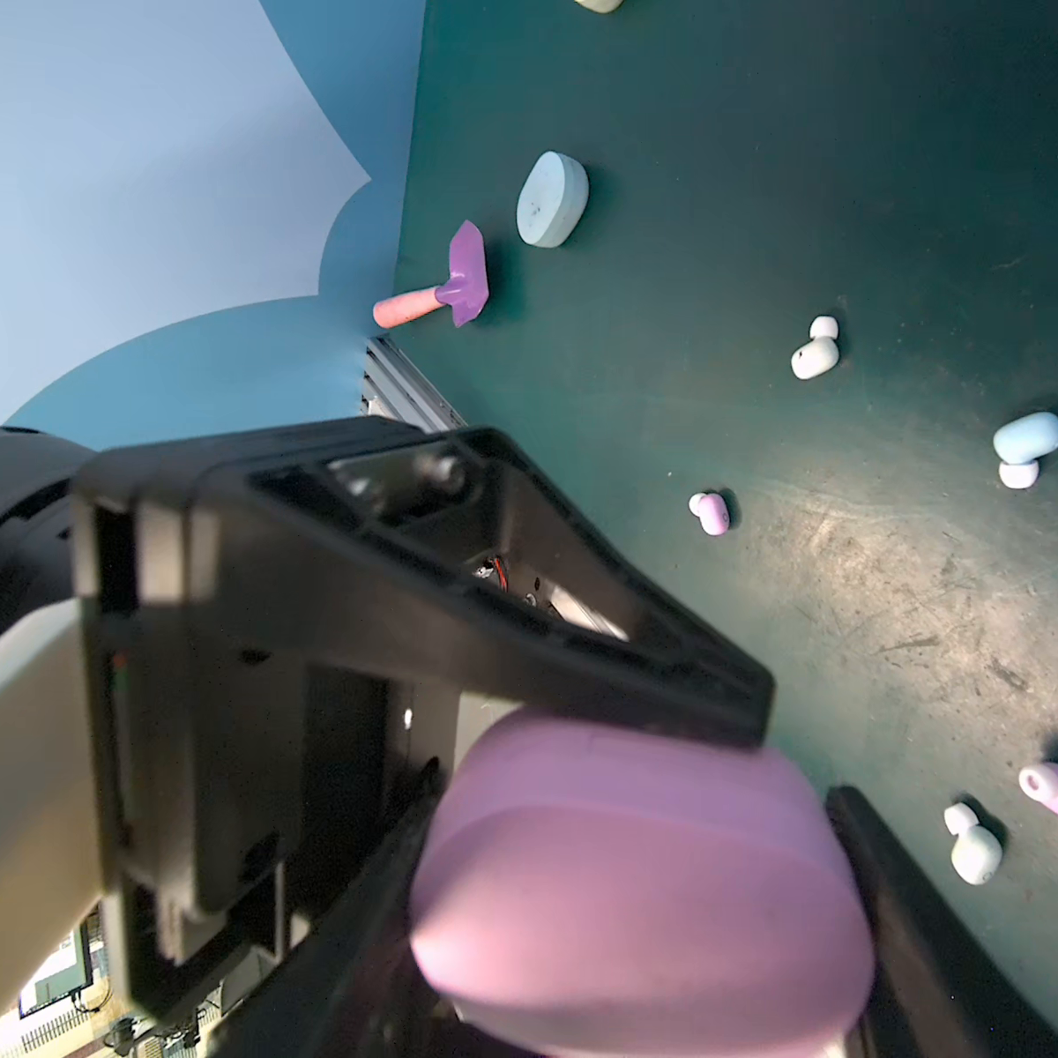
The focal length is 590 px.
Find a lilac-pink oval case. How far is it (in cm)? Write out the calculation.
Position in the image: (634, 825)
Endpoints: (418, 867), (870, 934)
Apparent span = sqrt((870 - 418)^2 + (934 - 867)^2) = 457 px
Physical span: about 5.8 cm
Distance = focal length * physical span / apparent span = 590 * 5.8 / 457 = 7.5 cm
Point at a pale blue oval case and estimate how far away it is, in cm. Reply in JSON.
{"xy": [554, 201], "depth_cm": 38.7}
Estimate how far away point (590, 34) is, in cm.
38.0
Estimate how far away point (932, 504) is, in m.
0.250
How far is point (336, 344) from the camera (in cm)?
66.0
